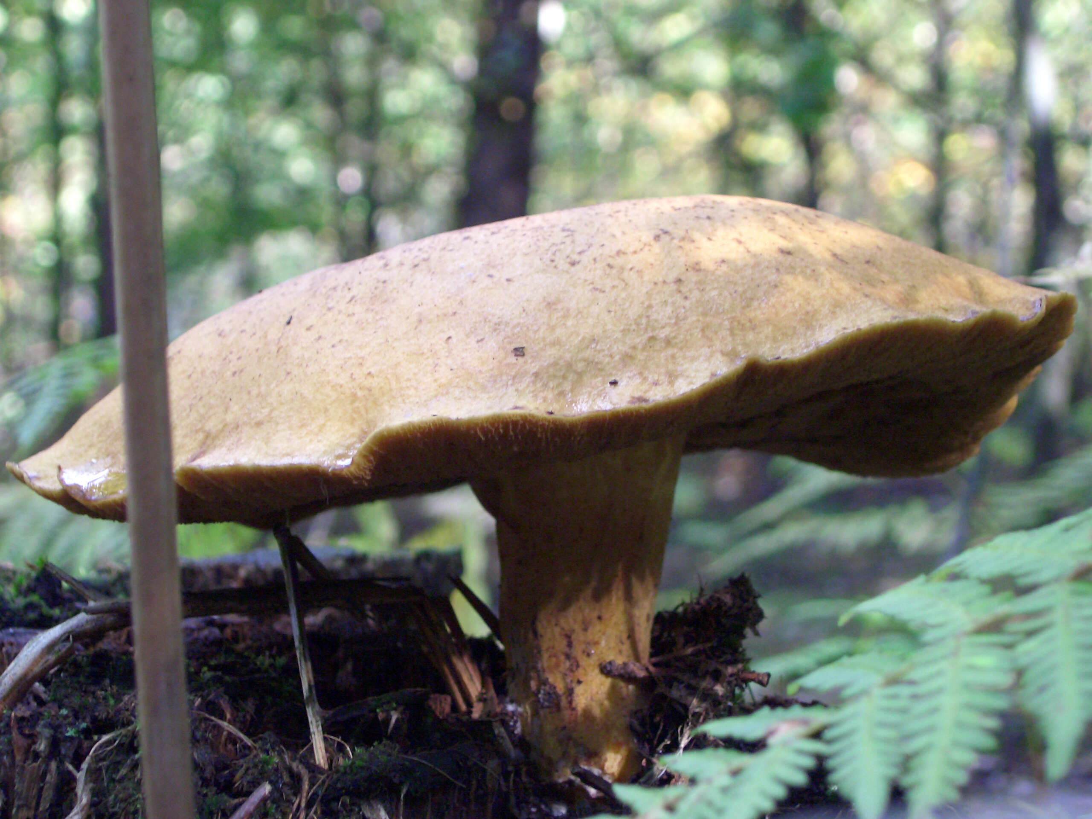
depth of the tan mushroom cap at (582, 357)
Measure in meters. Answer: approx. 0.108m
What is the distance between the camera and the yellow mushroom stem at (581, 596) in meters? Answer: approx. 0.129m
How far do you reckon the tan mushroom cap at (582, 357) is from the yellow mushroom stem at (581, 596) in meters? Answer: approx. 0.036m
Tell me the distance between the camera and the twig at (301, 652). Measure in meters. Answer: approx. 0.121m
The spot at (625, 682) — depth in meters? Answer: approx. 0.128m
How far from the twig at (301, 652) is the spot at (678, 704) in meters? Answer: approx. 0.044m
